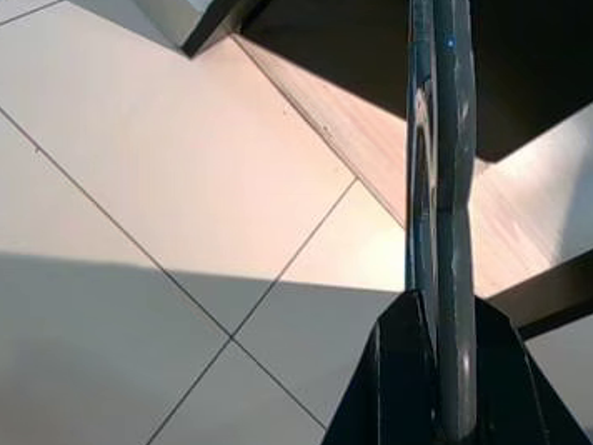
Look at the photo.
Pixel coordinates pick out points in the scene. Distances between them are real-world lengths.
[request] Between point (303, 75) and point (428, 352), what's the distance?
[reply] Close to 1.30 meters.
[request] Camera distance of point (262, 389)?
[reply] The camera is 0.98 meters from point (262, 389).
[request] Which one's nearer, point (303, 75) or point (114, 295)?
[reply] Point (114, 295) sits closer.
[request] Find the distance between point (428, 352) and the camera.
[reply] Its depth is about 0.08 meters.
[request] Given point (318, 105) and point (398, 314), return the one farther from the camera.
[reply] The more distant is point (318, 105).
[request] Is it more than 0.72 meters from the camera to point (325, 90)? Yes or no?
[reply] yes
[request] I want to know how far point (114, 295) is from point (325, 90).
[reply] Around 0.64 meters.
